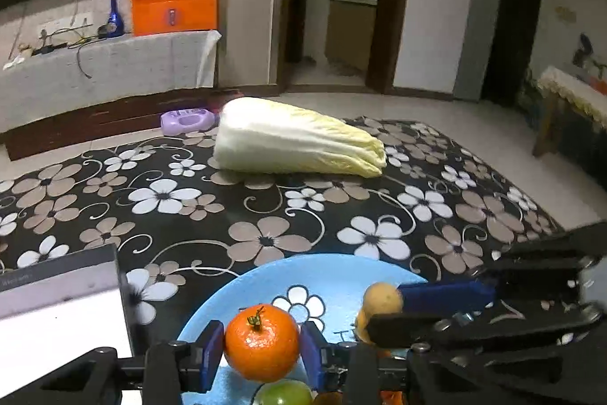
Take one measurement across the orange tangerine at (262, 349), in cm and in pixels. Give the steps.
Physical span ≈ 3.8 cm
Opposite edges: (262, 303), (262, 382)
Span in the image = 382 - 303 = 79 px
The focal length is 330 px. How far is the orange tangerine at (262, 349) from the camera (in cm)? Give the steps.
Depth = focal length · physical span / span in the image = 330 · 3.8 / 79 = 15.9 cm
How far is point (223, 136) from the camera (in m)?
0.34
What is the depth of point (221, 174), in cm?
38.5
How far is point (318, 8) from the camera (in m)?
2.72
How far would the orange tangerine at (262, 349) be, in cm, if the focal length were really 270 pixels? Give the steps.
Depth = focal length · physical span / span in the image = 270 · 3.8 / 79 = 13.0 cm
